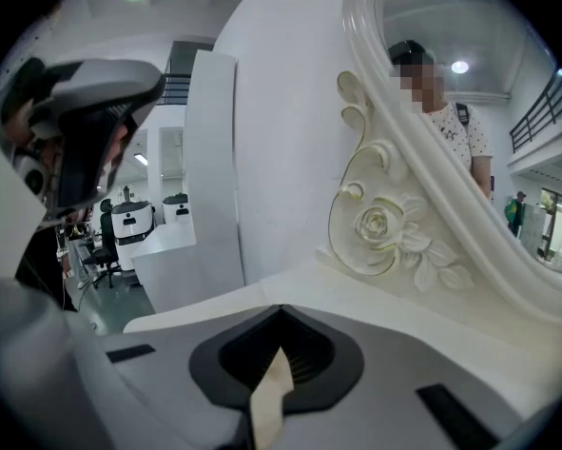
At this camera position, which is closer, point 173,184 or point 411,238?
point 411,238

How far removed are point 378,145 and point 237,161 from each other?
2.345ft

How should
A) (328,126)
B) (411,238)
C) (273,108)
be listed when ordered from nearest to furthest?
(411,238) → (328,126) → (273,108)

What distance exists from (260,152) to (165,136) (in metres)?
3.230

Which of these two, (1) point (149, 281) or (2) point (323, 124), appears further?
(1) point (149, 281)

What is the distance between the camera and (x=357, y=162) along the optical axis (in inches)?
7.04

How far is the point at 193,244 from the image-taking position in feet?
2.363

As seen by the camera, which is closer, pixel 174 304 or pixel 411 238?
pixel 411 238

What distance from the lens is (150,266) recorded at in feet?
1.929

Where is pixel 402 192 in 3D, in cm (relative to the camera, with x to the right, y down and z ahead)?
(14.4, -4.0, 13.9)

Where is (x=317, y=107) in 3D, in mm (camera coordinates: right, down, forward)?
(77, -251, 258)

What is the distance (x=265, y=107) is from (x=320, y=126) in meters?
0.280

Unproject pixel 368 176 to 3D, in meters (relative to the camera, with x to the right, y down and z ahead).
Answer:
(0.117, -0.066, 0.172)

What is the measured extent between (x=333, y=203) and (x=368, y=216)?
61mm

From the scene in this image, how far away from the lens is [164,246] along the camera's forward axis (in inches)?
26.86

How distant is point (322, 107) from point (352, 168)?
17.3 centimetres

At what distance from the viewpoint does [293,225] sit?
0.408 m

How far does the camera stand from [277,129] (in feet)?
1.276

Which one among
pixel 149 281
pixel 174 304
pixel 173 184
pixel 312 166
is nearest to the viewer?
pixel 312 166

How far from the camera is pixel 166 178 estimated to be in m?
2.628

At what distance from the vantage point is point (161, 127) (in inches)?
75.70

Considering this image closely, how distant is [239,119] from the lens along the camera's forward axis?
629 millimetres

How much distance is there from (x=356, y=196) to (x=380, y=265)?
0.341 ft
